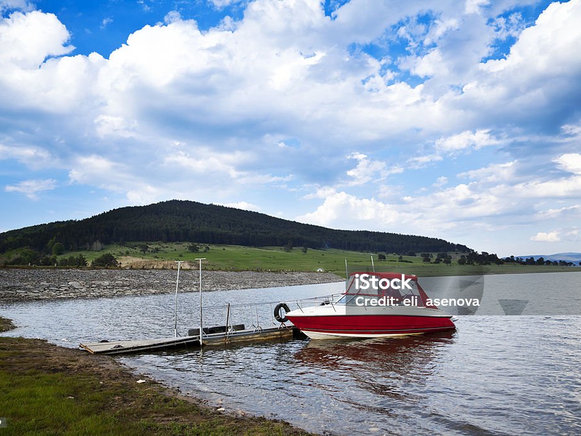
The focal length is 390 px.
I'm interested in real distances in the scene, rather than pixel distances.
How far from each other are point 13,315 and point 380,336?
33738mm

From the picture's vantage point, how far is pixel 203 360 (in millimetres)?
21376

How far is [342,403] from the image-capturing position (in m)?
13.9

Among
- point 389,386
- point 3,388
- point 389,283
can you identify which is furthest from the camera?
point 389,283

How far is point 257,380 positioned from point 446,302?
94.2 feet

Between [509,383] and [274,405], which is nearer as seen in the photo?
[274,405]

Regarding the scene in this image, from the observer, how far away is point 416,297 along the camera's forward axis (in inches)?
1199

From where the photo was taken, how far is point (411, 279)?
30.7m

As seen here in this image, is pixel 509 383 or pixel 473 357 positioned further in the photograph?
pixel 473 357

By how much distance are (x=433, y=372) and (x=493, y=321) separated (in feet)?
74.8

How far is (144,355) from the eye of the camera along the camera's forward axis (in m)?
22.1

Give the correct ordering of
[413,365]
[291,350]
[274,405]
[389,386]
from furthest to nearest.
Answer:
[291,350], [413,365], [389,386], [274,405]

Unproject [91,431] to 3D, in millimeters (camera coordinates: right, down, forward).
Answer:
(-4568, 4914, 8919)

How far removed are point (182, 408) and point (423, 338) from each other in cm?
2132

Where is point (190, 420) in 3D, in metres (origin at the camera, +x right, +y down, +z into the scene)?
(-2.76, 5.57, 10.75)

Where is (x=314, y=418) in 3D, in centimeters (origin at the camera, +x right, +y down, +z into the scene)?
(73, 626, 1227)

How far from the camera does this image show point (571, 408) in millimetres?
13900

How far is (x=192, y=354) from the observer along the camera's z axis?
22.9m

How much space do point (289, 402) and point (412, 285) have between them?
19.1 m

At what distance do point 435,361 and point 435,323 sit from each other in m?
9.45

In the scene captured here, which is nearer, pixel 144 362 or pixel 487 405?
pixel 487 405

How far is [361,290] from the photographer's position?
28631 mm

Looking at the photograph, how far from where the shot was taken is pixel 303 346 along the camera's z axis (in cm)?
2589
